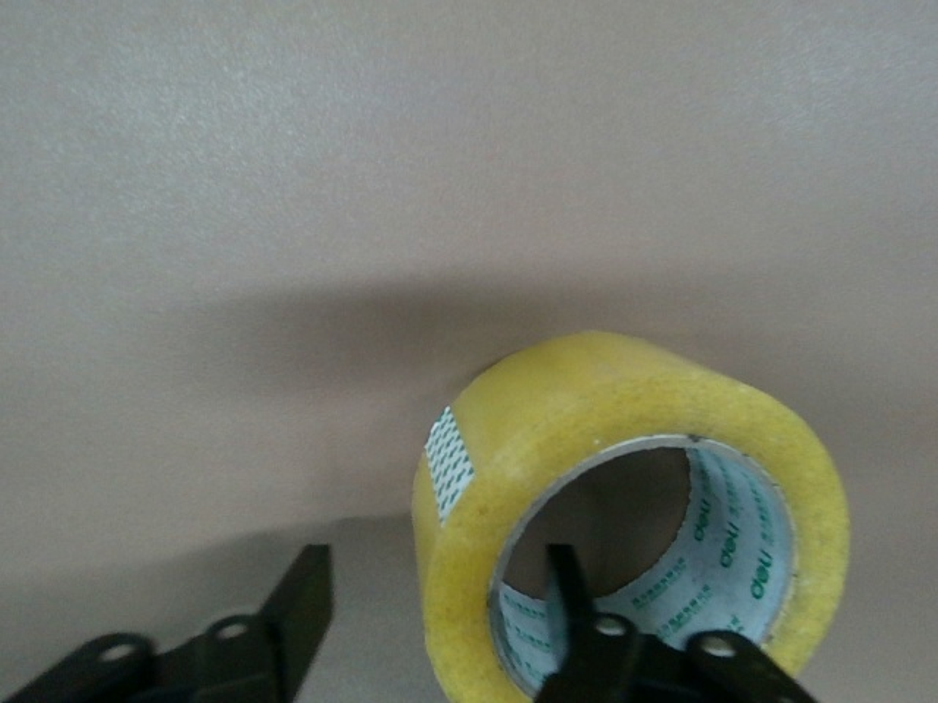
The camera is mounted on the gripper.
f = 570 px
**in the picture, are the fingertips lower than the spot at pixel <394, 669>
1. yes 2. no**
2

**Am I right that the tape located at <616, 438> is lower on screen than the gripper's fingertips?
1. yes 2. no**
2

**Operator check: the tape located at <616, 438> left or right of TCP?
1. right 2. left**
1

